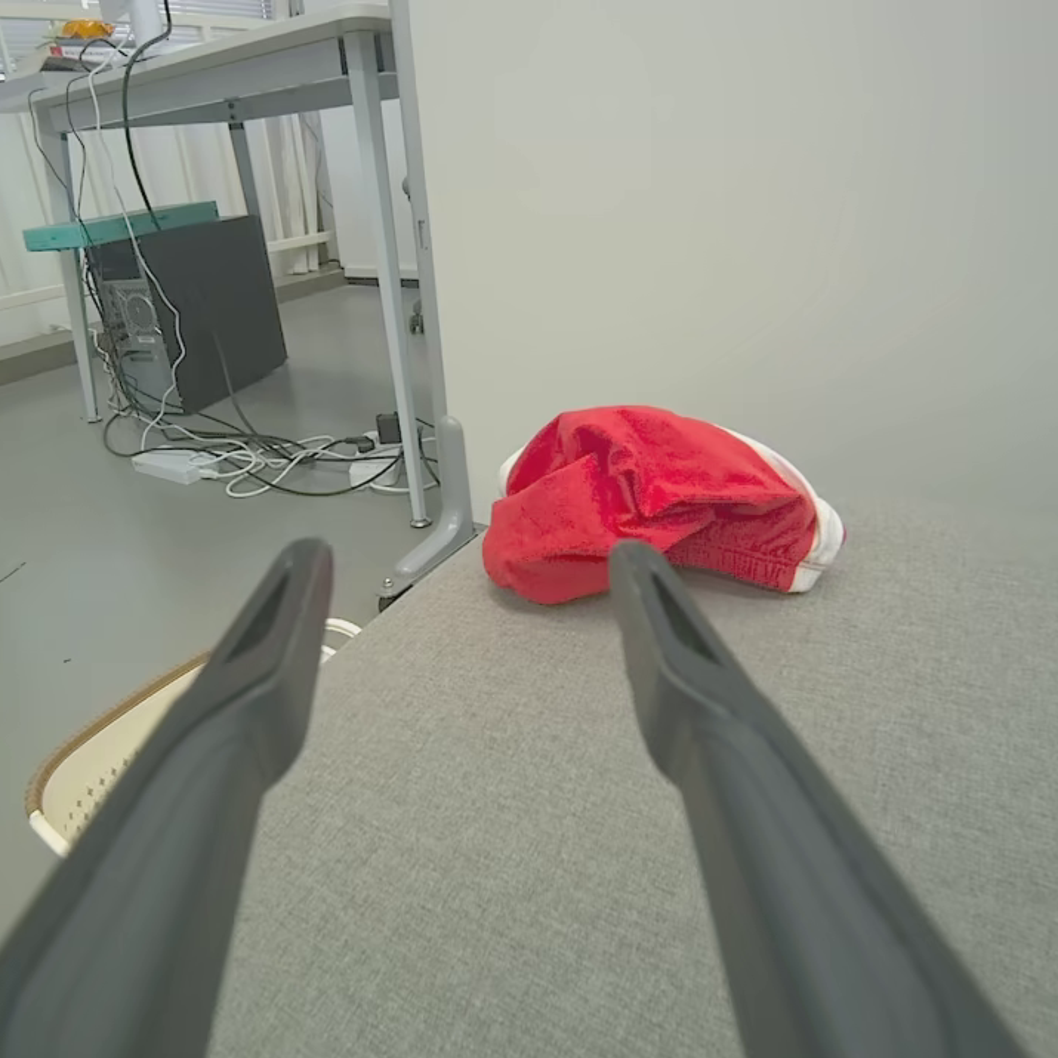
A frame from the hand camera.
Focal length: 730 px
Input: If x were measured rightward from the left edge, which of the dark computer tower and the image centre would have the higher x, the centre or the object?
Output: the centre
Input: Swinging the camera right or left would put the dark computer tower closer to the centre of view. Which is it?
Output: left
